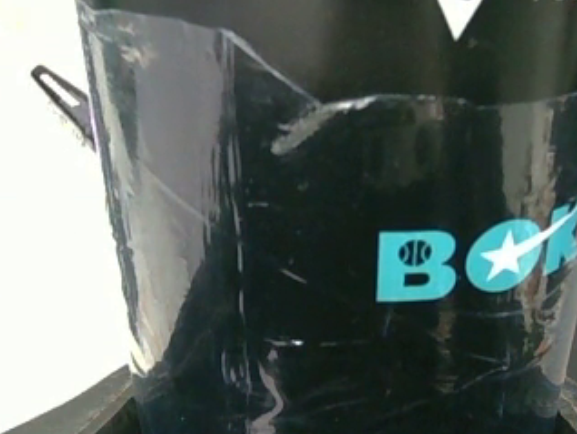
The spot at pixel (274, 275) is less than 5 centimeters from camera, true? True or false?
False
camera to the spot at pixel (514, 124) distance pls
Approximately 6.6 centimeters
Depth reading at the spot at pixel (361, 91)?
Approximately 6.2 centimeters
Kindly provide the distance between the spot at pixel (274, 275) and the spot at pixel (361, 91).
Approximately 2.1 centimeters
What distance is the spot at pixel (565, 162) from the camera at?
Approximately 7.2 centimeters
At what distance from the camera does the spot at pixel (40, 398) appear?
Approximately 34.9 centimeters
